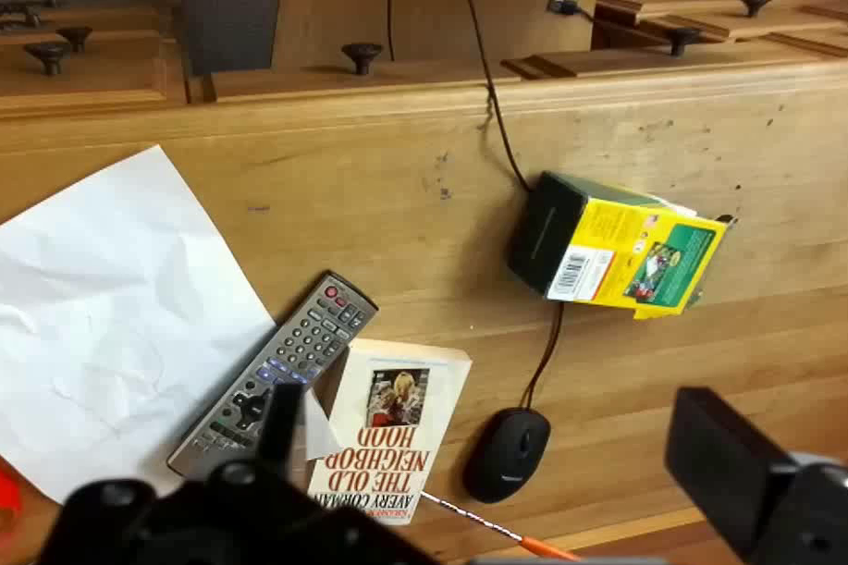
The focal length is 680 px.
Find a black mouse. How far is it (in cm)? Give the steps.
Location: (510, 449)
Edges: (479, 441), (534, 470)
Span in the image = sqrt((534 - 479)^2 + (470 - 441)^2) = 62 px
Physical span ≈ 5.8 cm
Depth = focal length * physical span / span in the image = 680 * 5.8 / 62 = 63.6 cm
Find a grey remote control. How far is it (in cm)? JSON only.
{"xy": [337, 311], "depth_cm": 48.4}
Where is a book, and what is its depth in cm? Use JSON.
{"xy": [402, 380], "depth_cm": 53.1}
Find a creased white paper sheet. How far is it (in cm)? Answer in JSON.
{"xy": [78, 329], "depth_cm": 45.3}
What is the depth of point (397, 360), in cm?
51.9
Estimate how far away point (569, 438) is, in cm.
64.4
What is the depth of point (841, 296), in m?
0.63
